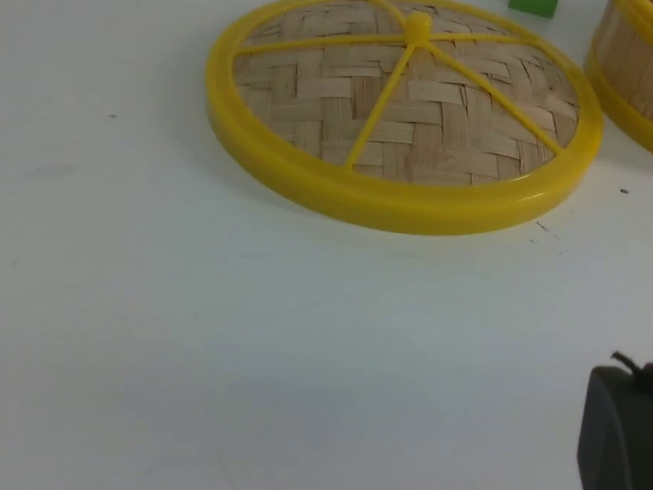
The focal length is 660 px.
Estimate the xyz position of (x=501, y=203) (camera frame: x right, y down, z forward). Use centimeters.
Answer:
(8.5, -2.0, 31.6)

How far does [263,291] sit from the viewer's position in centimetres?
28.6

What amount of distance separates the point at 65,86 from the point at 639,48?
0.335 m

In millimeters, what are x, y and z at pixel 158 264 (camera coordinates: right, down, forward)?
(-72, 8, 293)

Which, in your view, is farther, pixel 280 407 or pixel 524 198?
pixel 524 198

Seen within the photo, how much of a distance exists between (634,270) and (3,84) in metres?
0.351

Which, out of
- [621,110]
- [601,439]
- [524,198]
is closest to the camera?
[601,439]

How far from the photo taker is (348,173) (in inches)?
12.45

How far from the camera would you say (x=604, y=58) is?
1.403ft

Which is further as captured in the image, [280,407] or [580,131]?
[580,131]

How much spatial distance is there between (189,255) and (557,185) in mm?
184

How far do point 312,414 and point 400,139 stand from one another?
14.9 centimetres

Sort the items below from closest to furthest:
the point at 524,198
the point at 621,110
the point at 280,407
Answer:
the point at 280,407 < the point at 524,198 < the point at 621,110

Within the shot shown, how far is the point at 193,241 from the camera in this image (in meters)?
0.304

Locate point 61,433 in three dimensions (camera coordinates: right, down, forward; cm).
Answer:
(-8.9, 6.4, 23.1)

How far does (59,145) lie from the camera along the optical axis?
34.6cm

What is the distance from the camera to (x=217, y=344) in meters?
0.264

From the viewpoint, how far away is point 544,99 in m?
0.366

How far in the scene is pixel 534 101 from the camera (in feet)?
1.187

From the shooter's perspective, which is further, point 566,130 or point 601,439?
point 566,130

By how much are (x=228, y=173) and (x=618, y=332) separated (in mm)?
204

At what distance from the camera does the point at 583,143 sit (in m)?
0.351

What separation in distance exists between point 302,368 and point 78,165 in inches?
6.40
